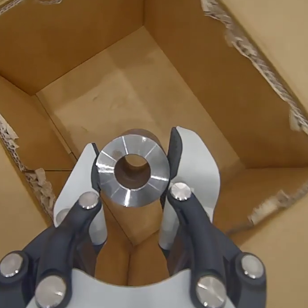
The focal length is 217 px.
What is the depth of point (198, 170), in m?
0.10
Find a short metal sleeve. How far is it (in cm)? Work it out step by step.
Position in the image: (112, 163)
Edges: (127, 134), (140, 207)
Size in the image = √((140 − 127)² + (207 − 134)²) = 74 px
Actual size ≈ 4.0 cm
Depth = focal length × actual size / size in the image = 217 × 4.0 / 74 = 11.7 cm
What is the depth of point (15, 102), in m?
0.27
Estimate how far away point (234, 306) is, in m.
0.07
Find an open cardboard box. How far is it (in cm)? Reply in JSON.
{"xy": [201, 78], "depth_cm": 30.8}
